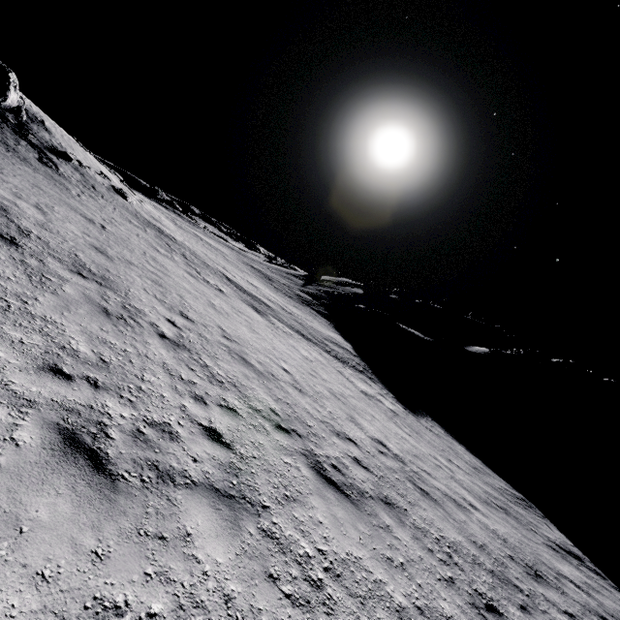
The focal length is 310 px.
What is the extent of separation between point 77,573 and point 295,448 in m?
4.29

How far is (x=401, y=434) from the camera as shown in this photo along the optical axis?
12766mm

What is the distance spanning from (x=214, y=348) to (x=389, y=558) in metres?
5.95

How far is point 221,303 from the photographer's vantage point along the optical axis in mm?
13766

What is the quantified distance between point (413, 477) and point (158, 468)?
780cm

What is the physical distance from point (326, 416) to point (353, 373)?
1026 cm

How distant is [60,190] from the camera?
1368 centimetres

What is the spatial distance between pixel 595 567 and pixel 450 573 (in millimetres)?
11068

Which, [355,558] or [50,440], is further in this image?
[355,558]

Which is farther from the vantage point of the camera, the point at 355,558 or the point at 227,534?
the point at 355,558

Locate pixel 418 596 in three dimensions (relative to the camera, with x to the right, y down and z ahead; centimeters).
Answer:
(161, 423, 458)

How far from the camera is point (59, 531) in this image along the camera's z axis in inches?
99.4

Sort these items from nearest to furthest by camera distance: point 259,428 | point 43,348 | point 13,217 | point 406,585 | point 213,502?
point 213,502
point 43,348
point 406,585
point 259,428
point 13,217

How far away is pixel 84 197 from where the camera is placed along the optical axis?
51.9 feet

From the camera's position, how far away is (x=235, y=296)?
17.8 metres

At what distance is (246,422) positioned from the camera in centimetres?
597

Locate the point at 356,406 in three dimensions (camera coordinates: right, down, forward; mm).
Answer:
(1876, 3848, 12375)

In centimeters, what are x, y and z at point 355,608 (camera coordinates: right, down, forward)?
(53, 354, 367)

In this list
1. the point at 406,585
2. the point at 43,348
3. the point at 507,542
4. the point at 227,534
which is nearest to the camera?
the point at 227,534

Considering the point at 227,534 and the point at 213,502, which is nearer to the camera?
the point at 227,534

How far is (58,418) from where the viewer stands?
3463 mm

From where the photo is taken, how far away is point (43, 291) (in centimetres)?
561

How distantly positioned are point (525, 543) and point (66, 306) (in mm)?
14126
